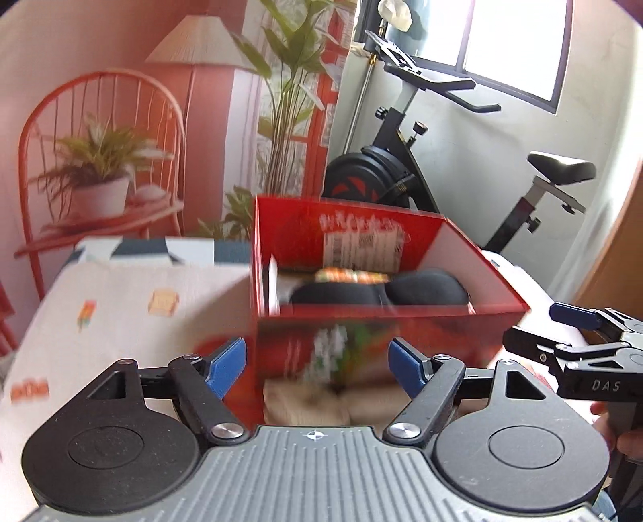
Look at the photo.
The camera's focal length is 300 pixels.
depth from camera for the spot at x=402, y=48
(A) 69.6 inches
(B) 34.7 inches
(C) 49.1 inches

C

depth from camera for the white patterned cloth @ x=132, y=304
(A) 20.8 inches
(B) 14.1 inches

B

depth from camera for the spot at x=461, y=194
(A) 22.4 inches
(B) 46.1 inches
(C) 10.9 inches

B

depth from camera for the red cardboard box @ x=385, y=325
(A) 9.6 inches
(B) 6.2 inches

A

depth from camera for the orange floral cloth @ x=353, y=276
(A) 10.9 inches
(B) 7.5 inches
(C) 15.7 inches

C

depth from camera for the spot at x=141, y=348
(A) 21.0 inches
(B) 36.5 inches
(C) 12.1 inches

C

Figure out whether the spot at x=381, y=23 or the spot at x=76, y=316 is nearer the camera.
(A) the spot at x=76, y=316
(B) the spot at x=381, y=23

A

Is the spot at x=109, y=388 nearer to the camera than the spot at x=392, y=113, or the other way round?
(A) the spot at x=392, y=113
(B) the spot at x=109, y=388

B

